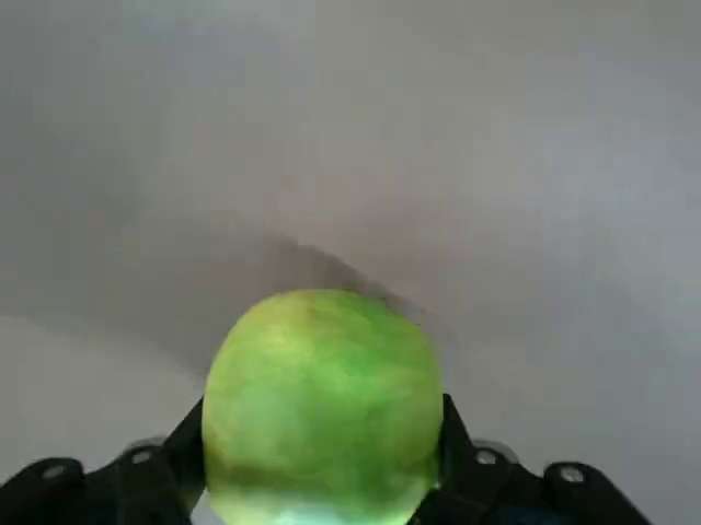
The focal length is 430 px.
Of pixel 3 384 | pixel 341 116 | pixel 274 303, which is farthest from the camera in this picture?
pixel 3 384

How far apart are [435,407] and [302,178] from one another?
9.9 centimetres

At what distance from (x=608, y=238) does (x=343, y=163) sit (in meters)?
0.11

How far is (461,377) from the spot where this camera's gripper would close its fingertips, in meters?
0.07

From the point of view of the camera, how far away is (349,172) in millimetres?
168

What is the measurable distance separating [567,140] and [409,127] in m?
0.06

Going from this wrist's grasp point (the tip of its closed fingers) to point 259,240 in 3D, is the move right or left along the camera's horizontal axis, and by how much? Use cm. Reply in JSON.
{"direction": "left", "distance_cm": 3.1}

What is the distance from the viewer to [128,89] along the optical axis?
163 mm

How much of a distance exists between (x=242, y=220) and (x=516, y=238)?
0.11 m

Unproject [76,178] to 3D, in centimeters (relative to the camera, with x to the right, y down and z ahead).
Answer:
(-11.5, -3.7, 17.5)

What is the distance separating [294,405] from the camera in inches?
4.60

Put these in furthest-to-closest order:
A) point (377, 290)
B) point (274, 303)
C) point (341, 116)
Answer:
point (377, 290), point (341, 116), point (274, 303)

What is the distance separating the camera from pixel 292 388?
118mm

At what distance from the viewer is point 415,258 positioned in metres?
0.18

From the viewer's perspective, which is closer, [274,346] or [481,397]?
[274,346]

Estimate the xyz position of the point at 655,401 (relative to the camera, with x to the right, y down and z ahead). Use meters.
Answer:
(0.137, 0.060, 0.190)

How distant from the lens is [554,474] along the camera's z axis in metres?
0.10

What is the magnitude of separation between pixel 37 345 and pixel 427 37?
219mm

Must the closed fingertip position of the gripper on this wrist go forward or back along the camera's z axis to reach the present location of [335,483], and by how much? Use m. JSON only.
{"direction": "back", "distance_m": 0.042}

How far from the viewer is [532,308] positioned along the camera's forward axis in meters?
0.18

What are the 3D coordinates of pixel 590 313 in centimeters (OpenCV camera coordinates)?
(10.1, 1.9, 18.0)

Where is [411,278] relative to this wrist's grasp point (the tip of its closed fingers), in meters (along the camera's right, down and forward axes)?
(0.033, -0.046, 0.024)

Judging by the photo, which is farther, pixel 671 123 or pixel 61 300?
pixel 61 300

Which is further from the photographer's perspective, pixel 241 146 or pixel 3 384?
pixel 3 384

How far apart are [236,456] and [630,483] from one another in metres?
0.20

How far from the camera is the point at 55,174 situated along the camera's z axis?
17.5 cm

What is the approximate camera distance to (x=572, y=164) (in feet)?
0.53
